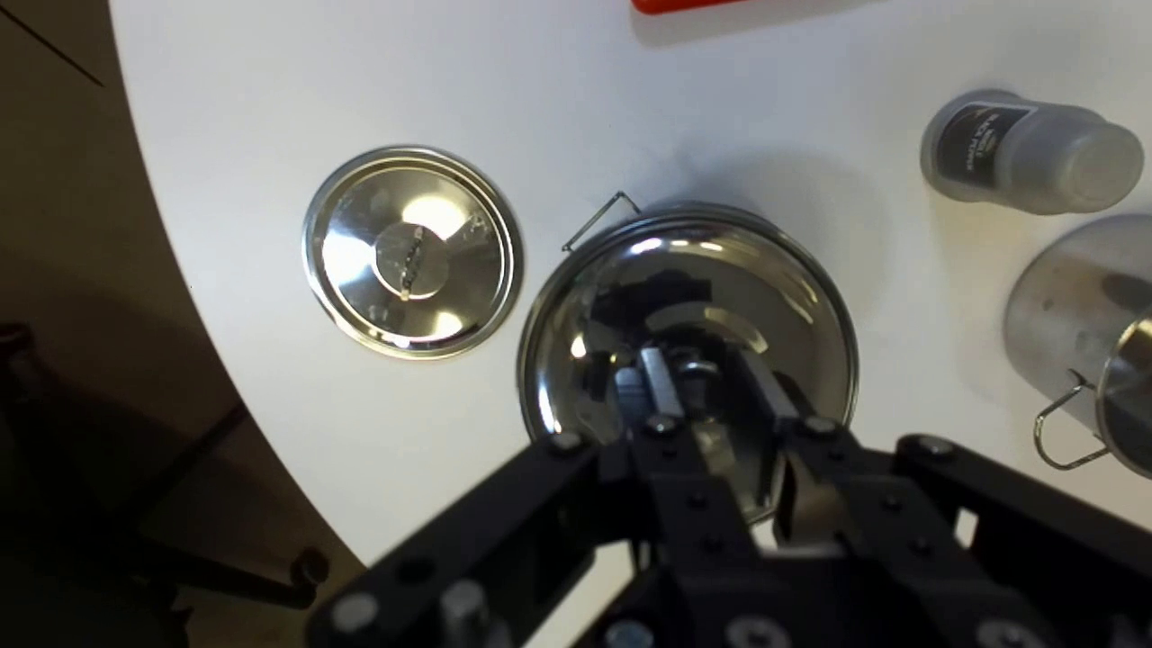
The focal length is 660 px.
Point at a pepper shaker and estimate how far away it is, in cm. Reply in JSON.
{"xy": [1034, 154], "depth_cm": 21.9}
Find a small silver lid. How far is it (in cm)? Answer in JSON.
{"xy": [413, 258], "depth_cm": 30.6}
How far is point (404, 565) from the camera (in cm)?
9.2
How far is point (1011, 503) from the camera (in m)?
0.106
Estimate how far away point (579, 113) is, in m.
0.282
